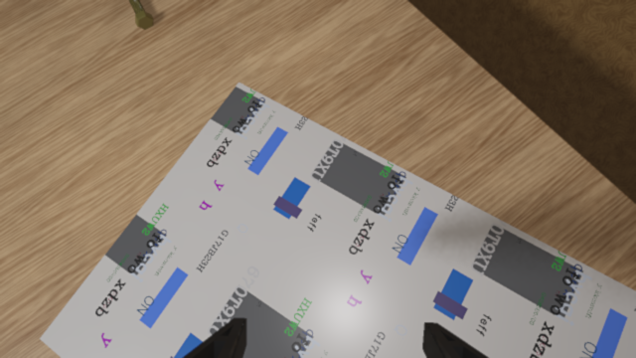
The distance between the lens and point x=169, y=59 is 29 centimetres.
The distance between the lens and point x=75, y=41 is 30 centimetres.
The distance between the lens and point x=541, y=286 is 21 centimetres.
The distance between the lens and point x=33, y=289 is 24 centimetres.
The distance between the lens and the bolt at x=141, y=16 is 29 centimetres.
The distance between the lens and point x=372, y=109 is 26 centimetres.
